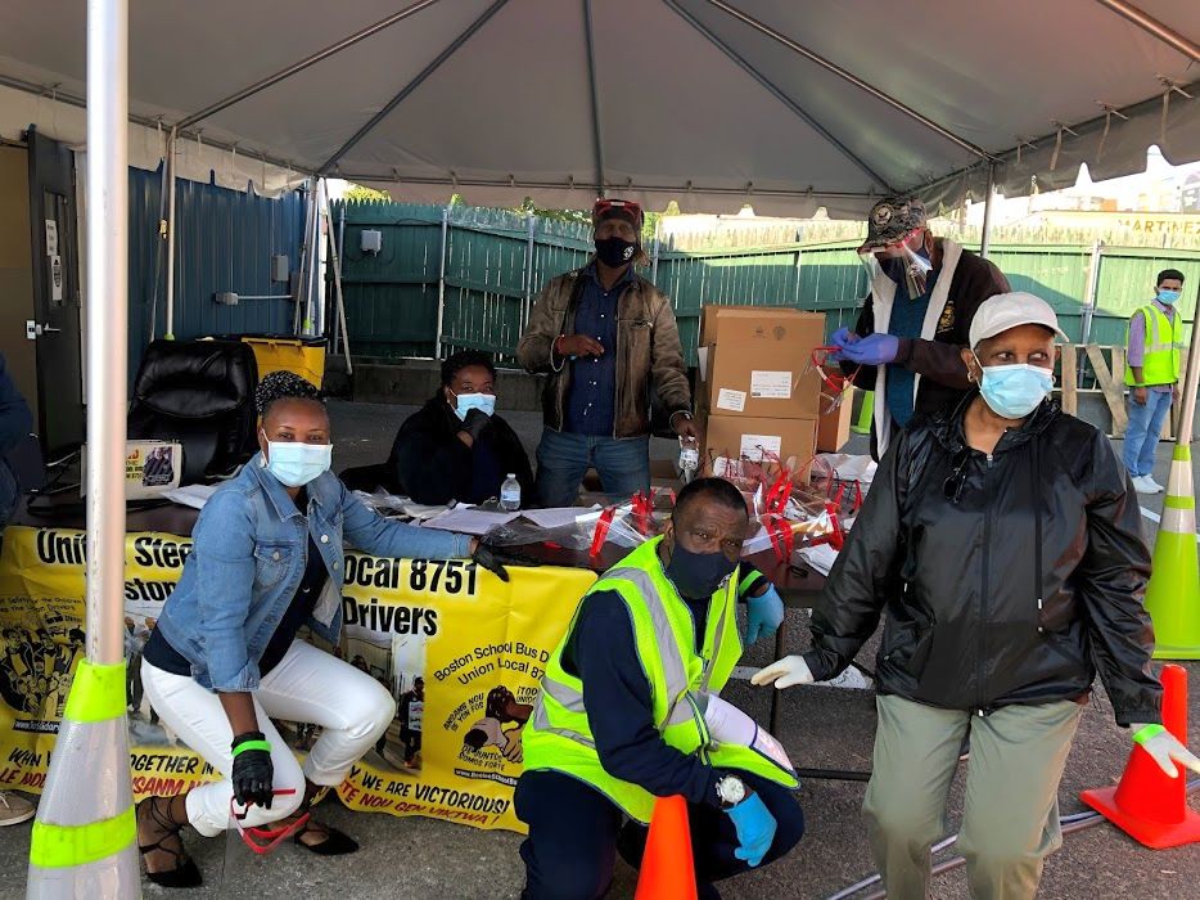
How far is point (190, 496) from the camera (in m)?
3.330
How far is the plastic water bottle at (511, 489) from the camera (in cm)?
370.3
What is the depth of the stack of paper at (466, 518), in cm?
328.7
